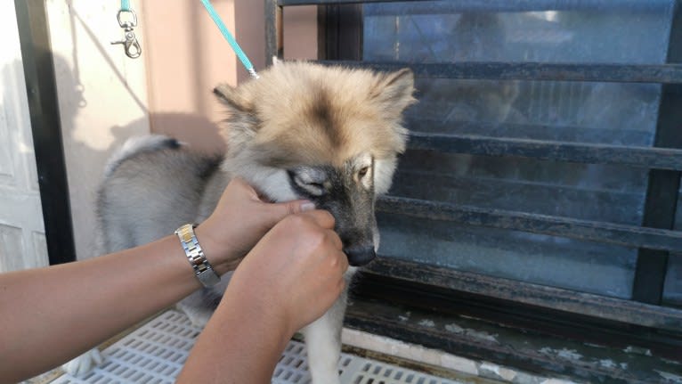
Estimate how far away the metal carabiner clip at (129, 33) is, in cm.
81.4
